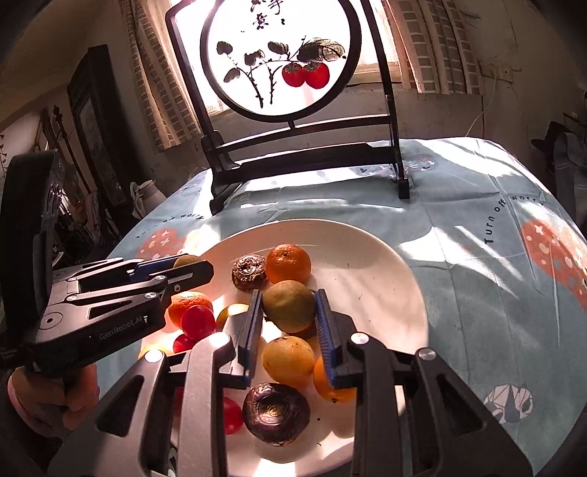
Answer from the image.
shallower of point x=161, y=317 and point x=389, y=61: Point x=161, y=317
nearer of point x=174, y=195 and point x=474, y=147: Point x=474, y=147
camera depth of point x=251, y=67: 304 mm
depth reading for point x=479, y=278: 153 mm
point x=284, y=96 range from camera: 322 mm
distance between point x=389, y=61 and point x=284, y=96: 705 mm
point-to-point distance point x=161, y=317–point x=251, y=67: 396 mm
